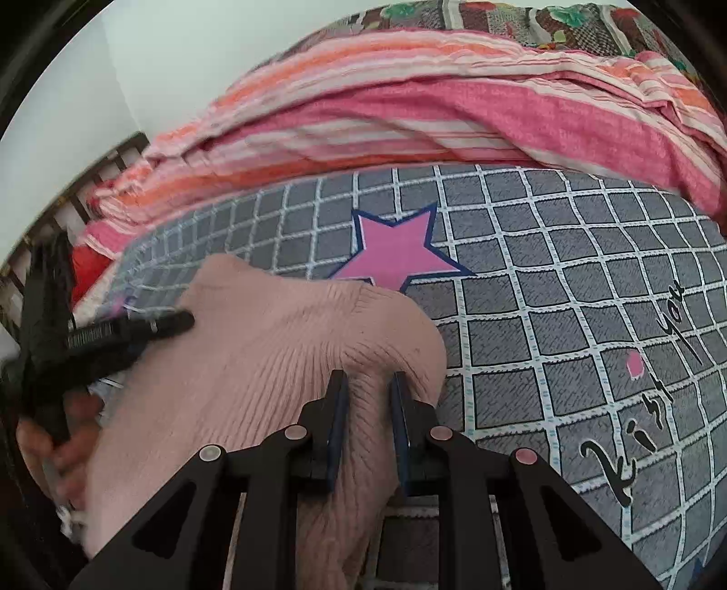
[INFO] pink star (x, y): (395, 259)
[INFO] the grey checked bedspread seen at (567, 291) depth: 16.4 cm
